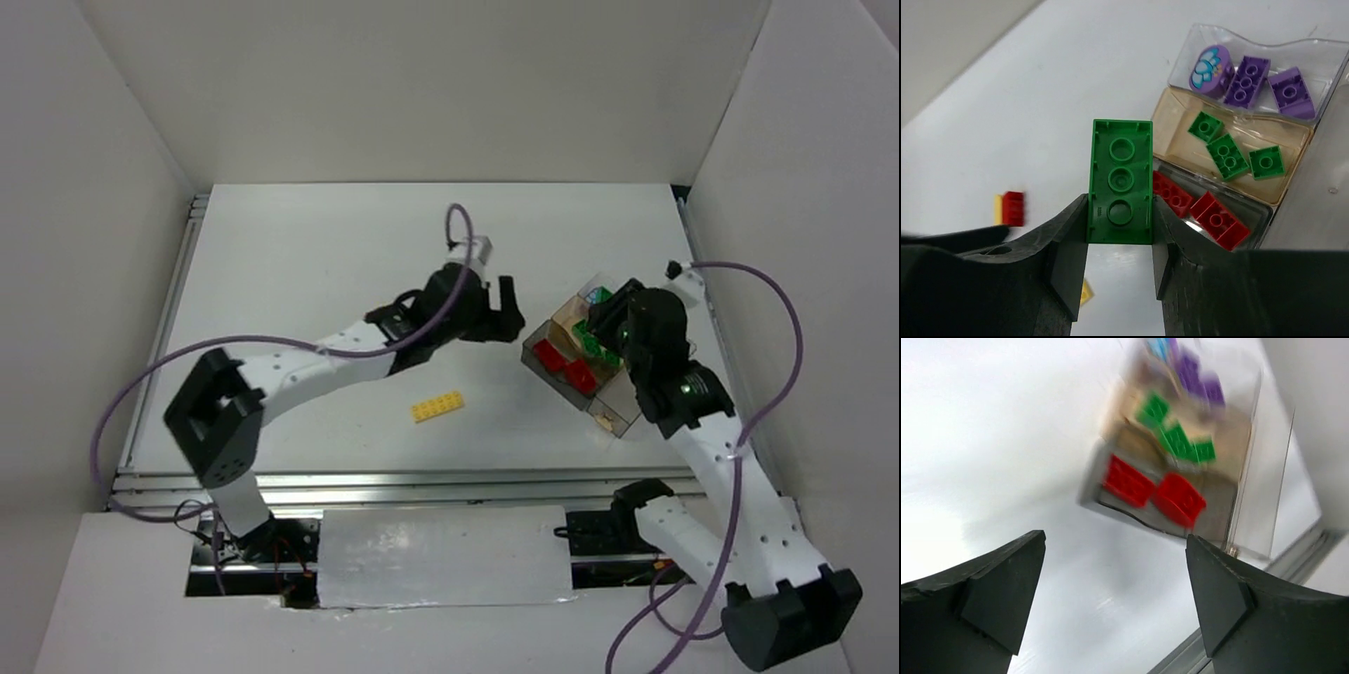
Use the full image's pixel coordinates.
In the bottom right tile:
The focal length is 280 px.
How far does the hand need to go straight ahead to be even with the red bricks located at column 1153, row 488? Round it. 14 cm
What's the sideways correction so the jaws line up with the red bricks located at column 1153, row 488? Round it. 4 cm to the right
